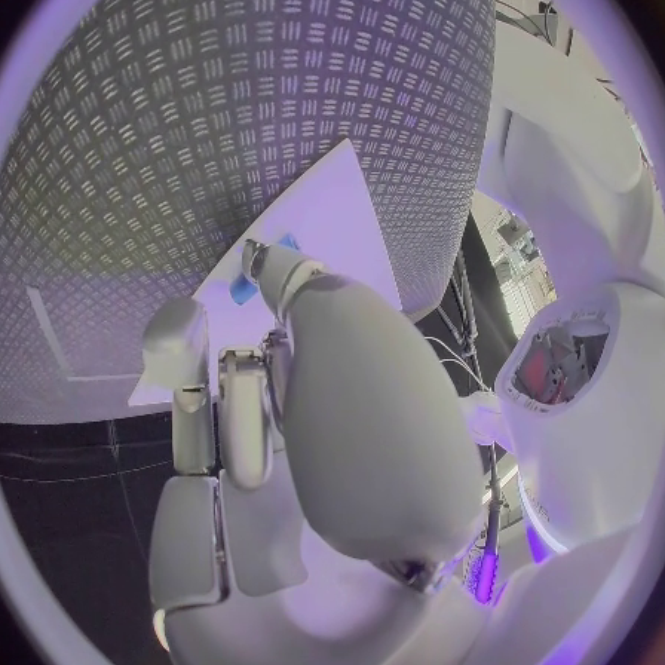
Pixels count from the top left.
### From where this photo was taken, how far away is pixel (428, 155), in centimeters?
10.4 centimeters

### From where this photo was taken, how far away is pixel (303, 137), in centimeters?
7.7 centimeters

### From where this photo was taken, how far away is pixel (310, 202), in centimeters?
10.9 centimeters

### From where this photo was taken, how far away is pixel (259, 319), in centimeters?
19.1 centimeters

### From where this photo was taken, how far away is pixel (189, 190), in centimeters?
7.1 centimeters

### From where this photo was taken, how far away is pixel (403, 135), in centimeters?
9.0 centimeters

